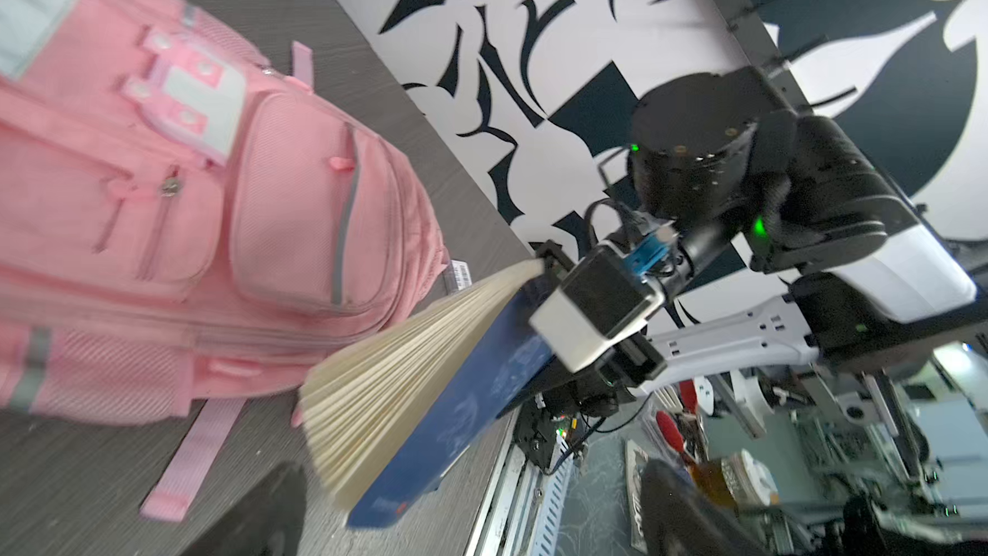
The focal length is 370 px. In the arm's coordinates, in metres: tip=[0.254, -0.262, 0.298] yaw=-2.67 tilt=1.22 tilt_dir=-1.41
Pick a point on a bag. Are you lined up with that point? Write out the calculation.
Bag: pixel (174, 229)
Going straight down, the gripper lands at: (213, 546)
Error right in the image ≈ -0.101 m
Error up in the image ≈ 0.173 m
Image right, in the arm's axes = (cos(yaw), sin(yaw)) = (cos(-2.67), sin(-2.67)) = (-0.891, -0.454)
Image up, in the arm's axes = (-sin(yaw), cos(yaw)) = (0.454, -0.891)
Move = error right × image right + error up × image up = -0.101 × (-0.891, -0.454) + 0.173 × (0.454, -0.891) = (0.169, -0.108) m
New position = tip + move = (0.254, -0.262) + (0.169, -0.108) = (0.423, -0.370) m
Length of the move = √(0.169² + (-0.108)²) = 0.201 m
Lined up (within 0.02 m)? 0.201 ≥ 0.02, so no
